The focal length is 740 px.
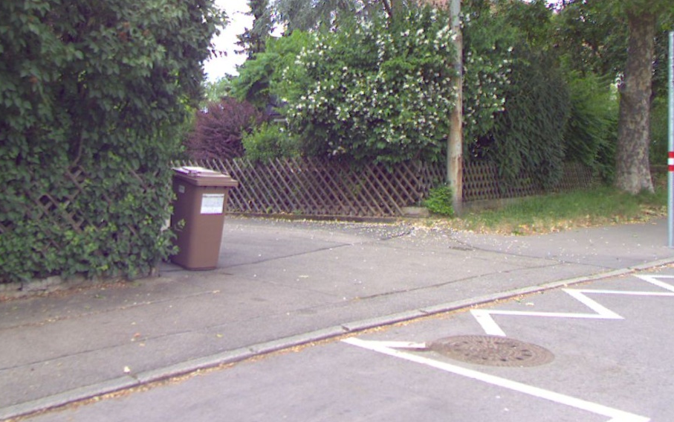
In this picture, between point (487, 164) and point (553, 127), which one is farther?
point (553, 127)

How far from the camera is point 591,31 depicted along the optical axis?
2501 cm

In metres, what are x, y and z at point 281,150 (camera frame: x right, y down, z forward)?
(-1.10, -1.14, 14.71)

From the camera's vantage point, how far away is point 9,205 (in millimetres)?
5979

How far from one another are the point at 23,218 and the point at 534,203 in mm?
9623

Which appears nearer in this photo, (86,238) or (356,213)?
(86,238)

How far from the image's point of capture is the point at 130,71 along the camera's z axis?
6.34m

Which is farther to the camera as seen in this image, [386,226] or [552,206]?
[552,206]

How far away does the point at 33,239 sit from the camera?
20.4 feet

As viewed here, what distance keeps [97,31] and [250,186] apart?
8.97 m

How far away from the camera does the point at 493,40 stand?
12.8 m

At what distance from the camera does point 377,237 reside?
1133 cm

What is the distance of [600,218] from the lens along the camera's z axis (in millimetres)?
13325

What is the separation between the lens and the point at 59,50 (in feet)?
19.1

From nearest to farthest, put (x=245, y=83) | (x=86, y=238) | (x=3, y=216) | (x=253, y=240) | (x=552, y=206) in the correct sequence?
1. (x=3, y=216)
2. (x=86, y=238)
3. (x=253, y=240)
4. (x=552, y=206)
5. (x=245, y=83)

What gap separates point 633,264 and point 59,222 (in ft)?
22.3

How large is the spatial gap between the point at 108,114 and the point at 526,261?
5435 mm

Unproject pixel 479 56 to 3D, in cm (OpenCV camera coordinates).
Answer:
(231, -246, 1267)

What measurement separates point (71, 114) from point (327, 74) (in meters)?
7.08

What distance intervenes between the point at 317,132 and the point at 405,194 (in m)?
1.87

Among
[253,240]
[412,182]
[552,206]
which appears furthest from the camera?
[552,206]

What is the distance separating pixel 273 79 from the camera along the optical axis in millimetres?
16180

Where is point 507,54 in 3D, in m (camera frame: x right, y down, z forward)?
(2.85, -2.58, 13.14)
